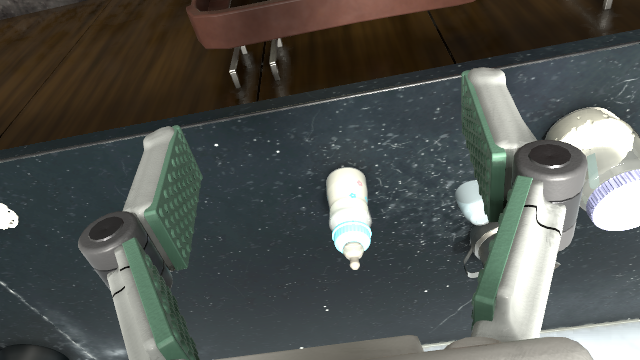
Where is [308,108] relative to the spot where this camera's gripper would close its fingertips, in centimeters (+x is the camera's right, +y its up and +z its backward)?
(-1.4, 6.4, -33.3)

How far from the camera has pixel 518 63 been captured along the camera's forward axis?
0.464 metres

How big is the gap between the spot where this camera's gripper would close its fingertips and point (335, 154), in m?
0.380

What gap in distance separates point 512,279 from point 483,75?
0.265ft

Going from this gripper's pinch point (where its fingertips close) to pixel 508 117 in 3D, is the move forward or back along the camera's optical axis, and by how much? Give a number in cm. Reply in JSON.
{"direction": "back", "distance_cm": 3.5}

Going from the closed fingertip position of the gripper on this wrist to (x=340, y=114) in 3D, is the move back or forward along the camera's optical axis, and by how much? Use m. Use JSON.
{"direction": "forward", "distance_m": 0.340}

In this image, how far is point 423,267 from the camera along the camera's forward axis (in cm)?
70.1

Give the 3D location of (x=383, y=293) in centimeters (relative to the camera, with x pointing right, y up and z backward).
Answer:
(10.7, -19.1, -74.8)

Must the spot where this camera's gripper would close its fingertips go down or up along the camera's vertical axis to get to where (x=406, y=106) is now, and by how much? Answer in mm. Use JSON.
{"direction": "up", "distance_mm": 66}

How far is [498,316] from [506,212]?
0.078ft

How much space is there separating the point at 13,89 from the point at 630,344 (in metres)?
1.249

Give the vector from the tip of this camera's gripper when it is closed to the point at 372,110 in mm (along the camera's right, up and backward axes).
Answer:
(58, 62, -338)

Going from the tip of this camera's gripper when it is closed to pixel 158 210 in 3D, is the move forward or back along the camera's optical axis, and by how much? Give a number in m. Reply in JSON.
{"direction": "back", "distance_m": 0.034}

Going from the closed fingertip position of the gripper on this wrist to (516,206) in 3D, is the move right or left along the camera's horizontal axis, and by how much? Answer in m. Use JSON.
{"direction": "right", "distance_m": 0.042}

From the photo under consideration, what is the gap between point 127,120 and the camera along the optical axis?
2.232 feet

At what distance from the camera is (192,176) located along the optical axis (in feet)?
0.526

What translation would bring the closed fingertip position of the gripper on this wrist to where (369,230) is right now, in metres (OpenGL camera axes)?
(0.054, -0.071, -0.335)

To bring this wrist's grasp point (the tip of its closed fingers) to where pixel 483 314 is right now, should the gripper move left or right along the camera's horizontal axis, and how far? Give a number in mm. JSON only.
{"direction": "right", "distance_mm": 29}

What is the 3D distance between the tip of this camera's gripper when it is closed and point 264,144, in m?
0.373

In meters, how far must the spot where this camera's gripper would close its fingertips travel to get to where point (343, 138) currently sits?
0.366
